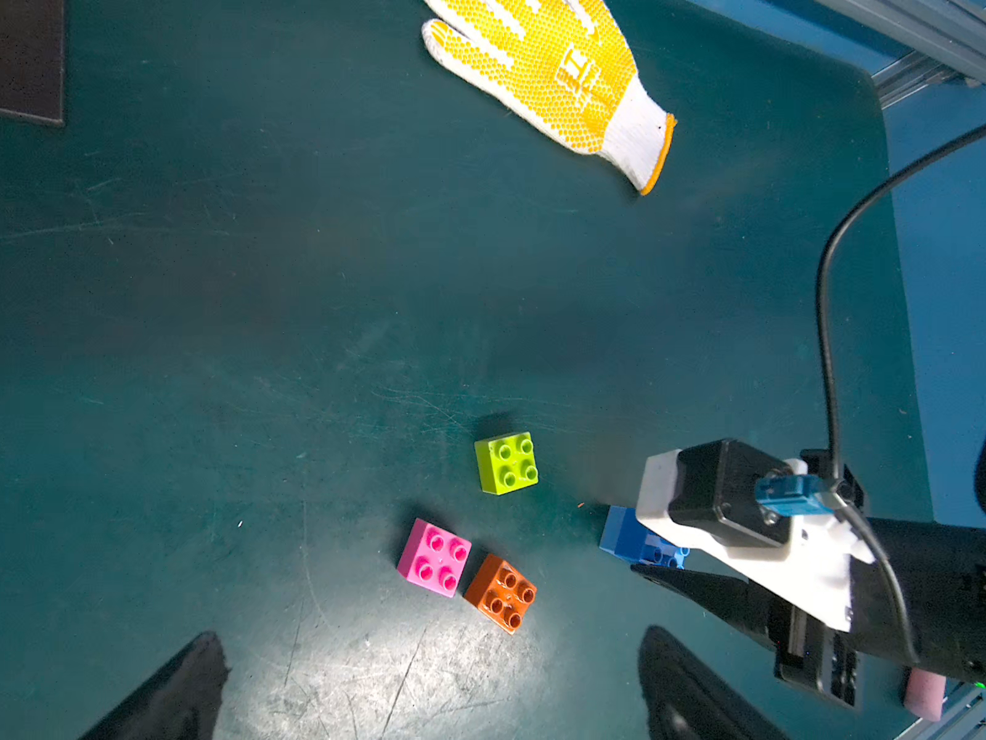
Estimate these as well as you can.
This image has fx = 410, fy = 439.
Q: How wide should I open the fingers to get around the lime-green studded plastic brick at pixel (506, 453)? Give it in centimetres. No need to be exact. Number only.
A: 4
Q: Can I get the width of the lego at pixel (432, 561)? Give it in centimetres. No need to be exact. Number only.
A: 4
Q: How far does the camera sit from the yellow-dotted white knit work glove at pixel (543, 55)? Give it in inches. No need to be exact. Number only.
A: 12
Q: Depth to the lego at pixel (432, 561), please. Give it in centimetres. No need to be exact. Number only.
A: 23
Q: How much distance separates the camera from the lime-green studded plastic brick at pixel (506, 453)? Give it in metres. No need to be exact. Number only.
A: 0.26
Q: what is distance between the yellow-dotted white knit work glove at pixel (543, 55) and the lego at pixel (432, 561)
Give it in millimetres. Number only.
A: 326
